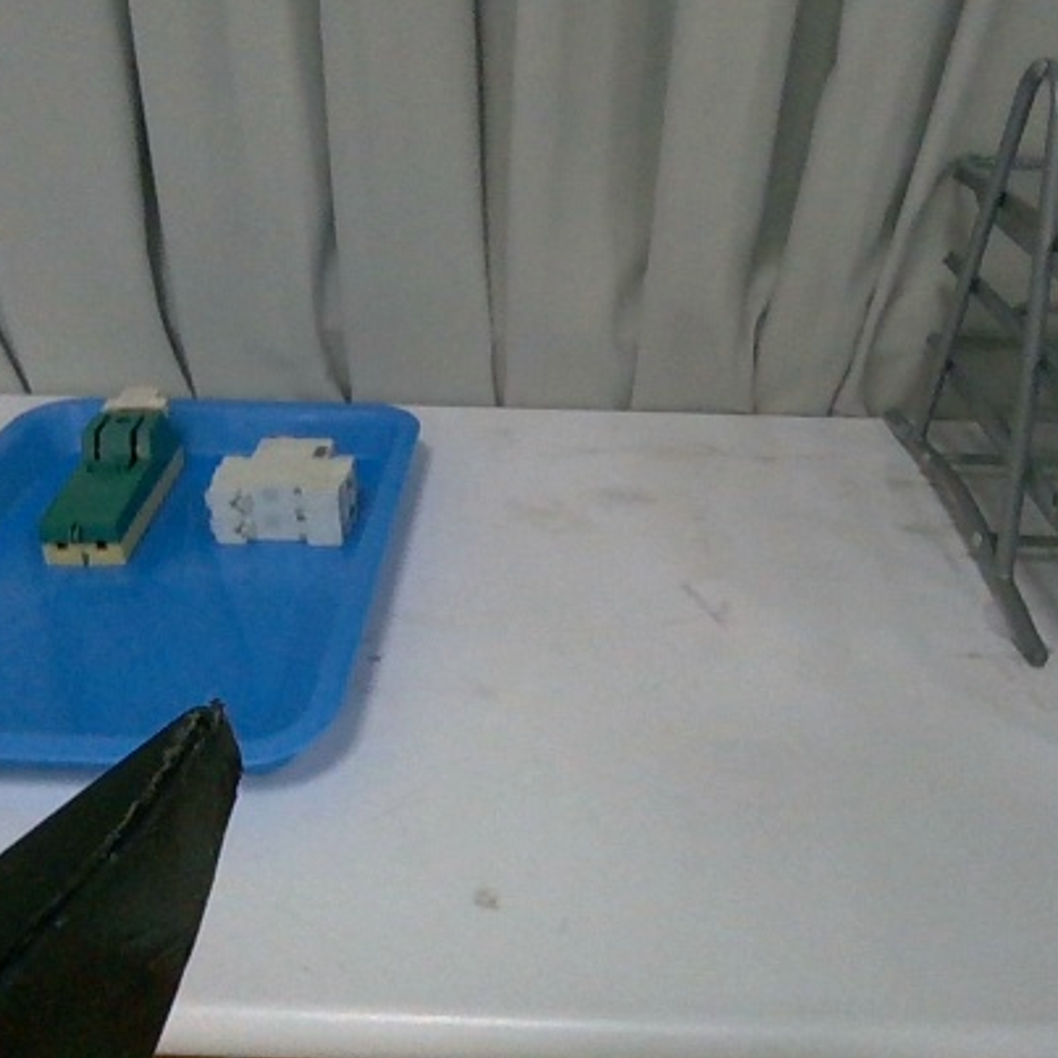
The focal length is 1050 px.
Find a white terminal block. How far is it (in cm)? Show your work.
Location: (290, 492)
Endpoints: (208, 492), (355, 492)
Apparent size = 355 - 208 = 147 px
Actual size ≈ 8.2 cm
Depth = focal length × actual size / apparent size = 1050 × 8.2 / 147 = 58.6 cm
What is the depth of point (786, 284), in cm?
69.2
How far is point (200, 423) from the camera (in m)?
0.702
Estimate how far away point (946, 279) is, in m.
0.690
